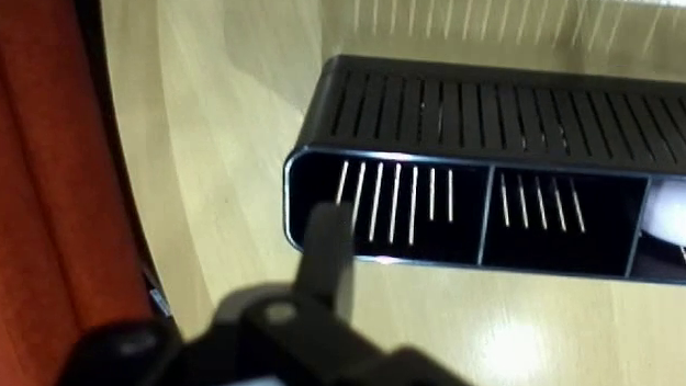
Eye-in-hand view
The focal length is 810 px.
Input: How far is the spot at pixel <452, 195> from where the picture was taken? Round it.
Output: Approx. 17 inches
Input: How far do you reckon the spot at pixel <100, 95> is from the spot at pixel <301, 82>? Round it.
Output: Approx. 21 inches
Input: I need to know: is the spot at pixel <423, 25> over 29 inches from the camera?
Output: No
